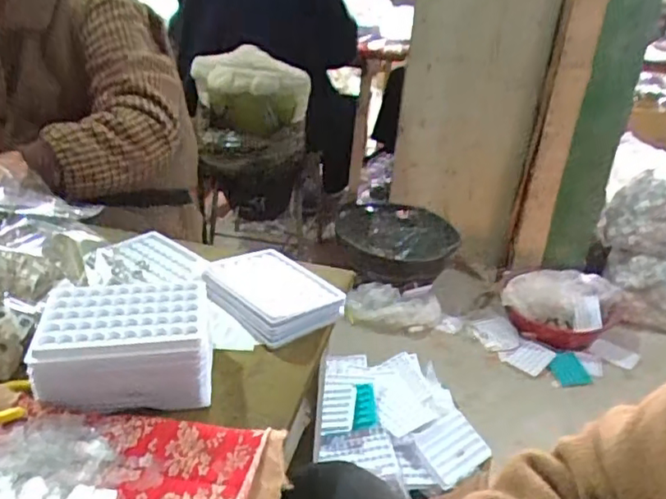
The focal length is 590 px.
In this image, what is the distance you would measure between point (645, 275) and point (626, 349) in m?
0.237

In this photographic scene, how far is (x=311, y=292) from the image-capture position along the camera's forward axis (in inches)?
23.32

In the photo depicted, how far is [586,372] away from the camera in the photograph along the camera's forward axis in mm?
1637

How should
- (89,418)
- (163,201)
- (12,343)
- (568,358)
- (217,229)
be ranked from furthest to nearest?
(217,229) → (568,358) → (163,201) → (12,343) → (89,418)

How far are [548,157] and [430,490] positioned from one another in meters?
1.123

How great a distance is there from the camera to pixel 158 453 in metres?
0.415

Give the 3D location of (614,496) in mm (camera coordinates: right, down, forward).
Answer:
(135, 118, 282)

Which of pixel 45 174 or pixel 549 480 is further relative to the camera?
pixel 45 174

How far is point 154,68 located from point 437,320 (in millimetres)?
1235

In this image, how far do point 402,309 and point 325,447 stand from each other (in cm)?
91.0

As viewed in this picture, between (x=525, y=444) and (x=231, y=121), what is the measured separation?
1.260 meters

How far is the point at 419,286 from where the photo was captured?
1842 mm

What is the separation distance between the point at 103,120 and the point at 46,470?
20.57 inches

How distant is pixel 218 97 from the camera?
1.685m

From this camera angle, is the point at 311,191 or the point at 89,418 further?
the point at 311,191

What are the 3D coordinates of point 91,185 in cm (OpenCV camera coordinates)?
(-31.2, -8.3, 76.3)

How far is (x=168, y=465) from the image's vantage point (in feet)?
1.337

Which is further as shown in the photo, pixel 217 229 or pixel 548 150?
pixel 217 229

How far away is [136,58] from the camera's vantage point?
87.2 cm

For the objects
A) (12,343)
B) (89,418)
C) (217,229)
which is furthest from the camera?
(217,229)

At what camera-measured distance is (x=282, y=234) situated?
2243 millimetres

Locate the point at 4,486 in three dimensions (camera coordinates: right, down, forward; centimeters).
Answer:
(-21.0, 15.2, 37.8)

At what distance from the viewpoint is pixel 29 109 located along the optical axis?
848 millimetres
